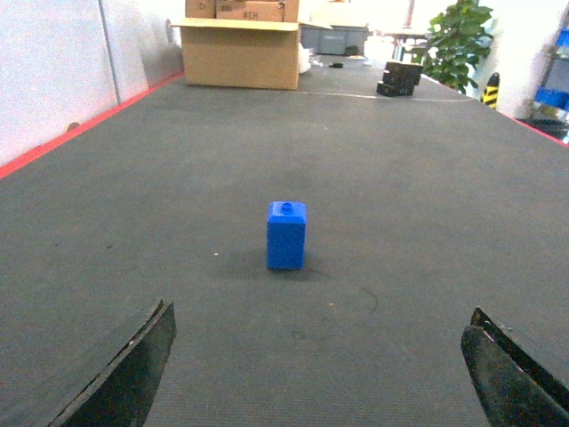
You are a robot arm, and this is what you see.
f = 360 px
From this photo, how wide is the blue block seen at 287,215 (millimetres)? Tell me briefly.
The blue block seen at 287,215 is approximately 44 mm in width.

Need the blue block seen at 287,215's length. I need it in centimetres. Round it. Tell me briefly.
The overall length of the blue block seen at 287,215 works out to 8 cm.

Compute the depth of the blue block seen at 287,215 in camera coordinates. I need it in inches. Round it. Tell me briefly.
The blue block seen at 287,215 is at a depth of 17 in.

